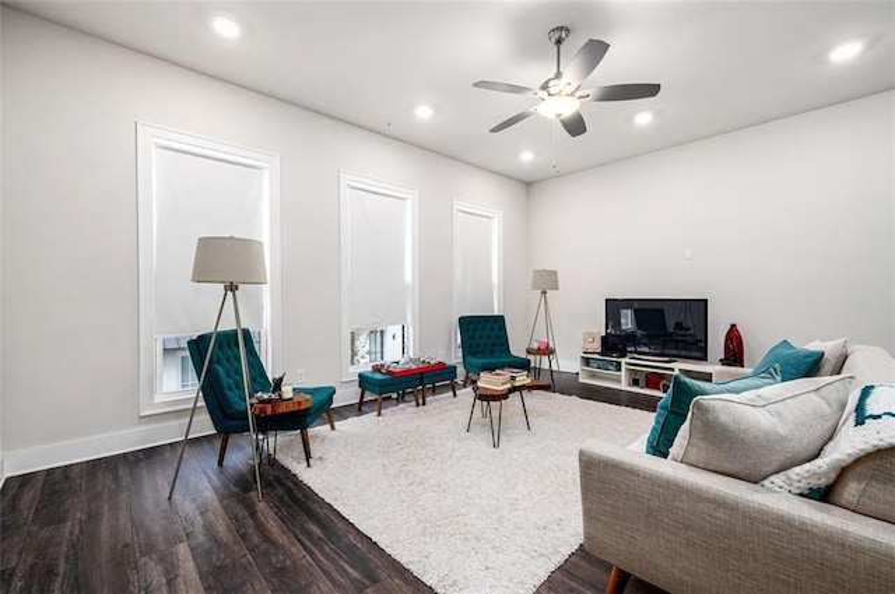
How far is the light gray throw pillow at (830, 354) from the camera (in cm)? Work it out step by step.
Edges: (804, 346), (848, 346)
Physical span ≈ 26.2 cm
Span in the image = 848 - 804 = 44 px
Focal length ≈ 380 px
Distance = focal length * physical span / span in the image = 380 * 26.2 / 44 = 226.3 cm
